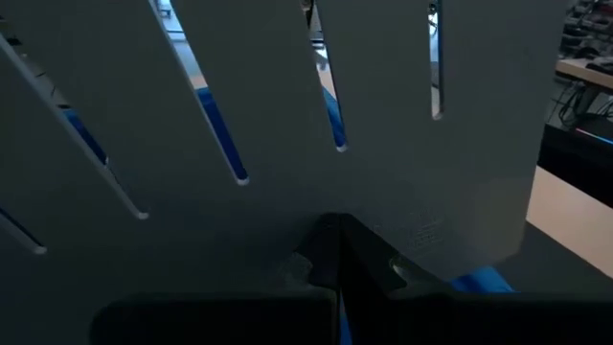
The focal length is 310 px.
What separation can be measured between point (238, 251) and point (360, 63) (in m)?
0.072

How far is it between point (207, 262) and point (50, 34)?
0.245 feet

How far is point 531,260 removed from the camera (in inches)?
19.33

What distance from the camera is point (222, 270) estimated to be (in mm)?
109

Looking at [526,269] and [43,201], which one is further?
[526,269]

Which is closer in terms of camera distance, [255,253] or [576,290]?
[255,253]

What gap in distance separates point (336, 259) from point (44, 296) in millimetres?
95

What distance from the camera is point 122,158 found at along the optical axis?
0.082 meters

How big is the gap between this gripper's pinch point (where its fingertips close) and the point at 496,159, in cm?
6.5

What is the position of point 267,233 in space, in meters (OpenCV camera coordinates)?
(-0.014, 0.020, 0.106)

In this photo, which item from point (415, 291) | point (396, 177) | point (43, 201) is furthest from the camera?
point (396, 177)

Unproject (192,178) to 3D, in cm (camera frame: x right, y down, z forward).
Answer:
(-3.4, 0.1, 9.0)

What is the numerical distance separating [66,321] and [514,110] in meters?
0.170

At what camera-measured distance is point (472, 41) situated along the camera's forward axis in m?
0.090

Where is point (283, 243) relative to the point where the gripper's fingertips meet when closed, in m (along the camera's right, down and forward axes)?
(-0.020, 0.006, 0.000)

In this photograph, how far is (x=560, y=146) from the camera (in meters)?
1.402

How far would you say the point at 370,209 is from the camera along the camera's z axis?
112mm

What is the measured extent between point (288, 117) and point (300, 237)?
4.4 cm

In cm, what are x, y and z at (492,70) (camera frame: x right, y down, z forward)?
(5.8, -3.3, 9.7)

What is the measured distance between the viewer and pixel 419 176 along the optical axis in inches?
4.34

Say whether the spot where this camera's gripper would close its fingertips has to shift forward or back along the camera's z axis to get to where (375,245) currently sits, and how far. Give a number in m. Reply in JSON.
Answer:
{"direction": "back", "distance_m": 0.030}

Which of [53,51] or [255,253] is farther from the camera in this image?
[255,253]

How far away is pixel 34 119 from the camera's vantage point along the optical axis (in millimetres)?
73

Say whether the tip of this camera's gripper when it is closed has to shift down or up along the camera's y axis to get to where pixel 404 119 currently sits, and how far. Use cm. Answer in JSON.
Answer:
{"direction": "up", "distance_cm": 3.6}

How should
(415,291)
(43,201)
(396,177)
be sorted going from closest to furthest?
(415,291)
(43,201)
(396,177)

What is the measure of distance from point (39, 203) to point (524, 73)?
5.91 inches

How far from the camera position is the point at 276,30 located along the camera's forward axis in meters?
0.076
